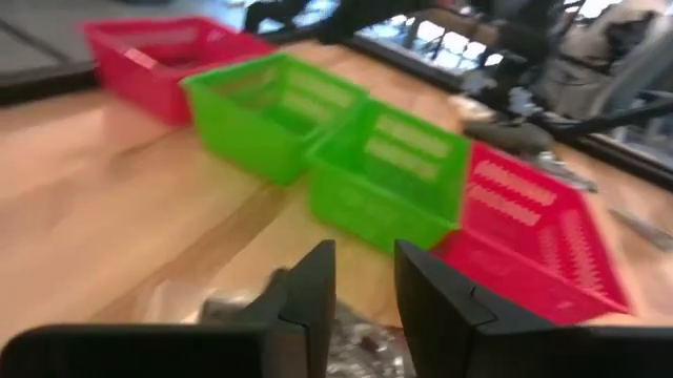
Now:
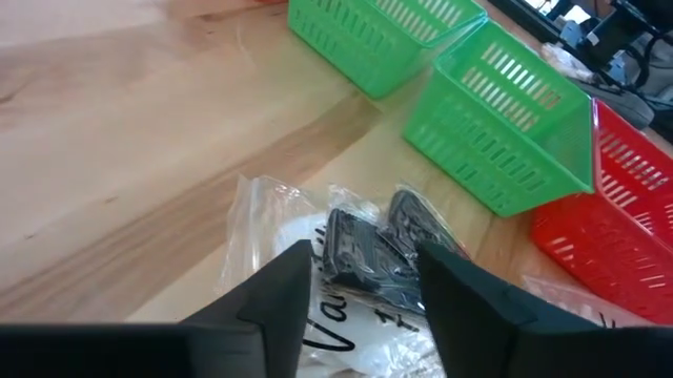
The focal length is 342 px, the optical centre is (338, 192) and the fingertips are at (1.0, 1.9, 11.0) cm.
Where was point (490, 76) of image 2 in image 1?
[389, 141]
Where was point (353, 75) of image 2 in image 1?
[259, 171]
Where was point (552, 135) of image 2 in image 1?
[448, 181]
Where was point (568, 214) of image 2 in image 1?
[454, 249]
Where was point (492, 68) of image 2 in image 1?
[388, 135]
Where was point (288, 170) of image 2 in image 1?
[202, 266]
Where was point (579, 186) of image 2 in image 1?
[446, 226]
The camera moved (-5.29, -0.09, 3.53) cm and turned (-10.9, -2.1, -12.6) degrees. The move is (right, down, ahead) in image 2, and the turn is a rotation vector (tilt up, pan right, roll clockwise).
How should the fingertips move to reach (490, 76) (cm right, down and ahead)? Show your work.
Same point in image 1: (389, 141)
Lens distortion: small
With the camera's turn undone = (389, 141) rotated by (10.9, 2.1, 12.6) degrees = (422, 86)
Parallax in x = 422 - 490 = -68 px
Pixels from centre = 422 - 338 = 84 px
Depth = (focal length * move right - pixels from centre * move ahead) / parallax = (342 * (-5.29) - 84 * 3.53) / (-68) = (-1809.18 - 296.52) / (-68) = -2105.7 / (-68) = 31.0 cm
Right of the camera ≈ 13.9 cm
Down from the camera ≈ -10.7 cm
Offset = (right, down, depth) - fingertips = (13.9, -10.7, 31.0) - (1.0, 1.9, 11.0) = (12.9, -12.6, 20.0) cm
Between the fingers? no
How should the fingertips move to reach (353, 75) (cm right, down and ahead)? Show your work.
Same point in image 1: (259, 171)
Lens distortion: small
With the camera's turn undone = (259, 171) rotated by (10.9, 2.1, 12.6) degrees = (283, 89)
Parallax in x = 283 - 353 = -70 px
Pixels from centre = 283 - 338 = -55 px
Depth = (focal length * move right - pixels from centre * move ahead) / parallax = (342 * (-5.29) - (-55) * 3.53) / (-70) = (-1809.18 - (-194.15)) / (-70) = -1615.03 / (-70) = 23.1 cm
Right of the camera = (x - centre x) * depth / focal length = (353 - 338) * 23.1 / 342 = 1.0 cm
Down from the camera = (y - centre y) * depth / focal length = (75 - 192) * 23.1 / 342 = -7.9 cm
Offset = (right, down, depth) - fingertips = (1.0, -7.9, 23.1) - (1.0, 1.9, 11.0) = (0.0, -9.8, 12.1) cm
Between the fingers? no
